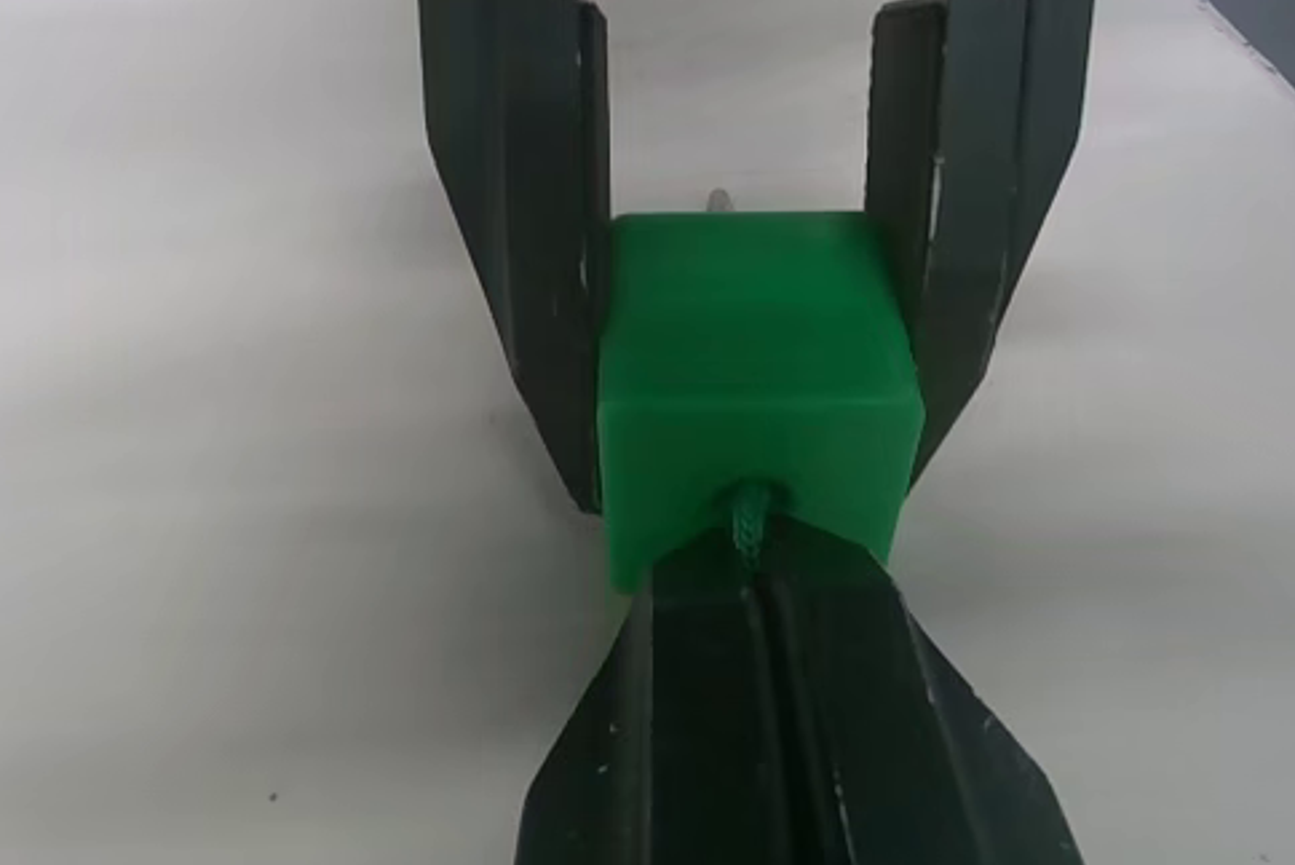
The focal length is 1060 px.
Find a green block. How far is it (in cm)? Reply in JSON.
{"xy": [755, 362], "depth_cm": 8.7}
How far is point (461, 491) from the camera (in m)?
0.120
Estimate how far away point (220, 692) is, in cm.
10.6
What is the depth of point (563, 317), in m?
0.097
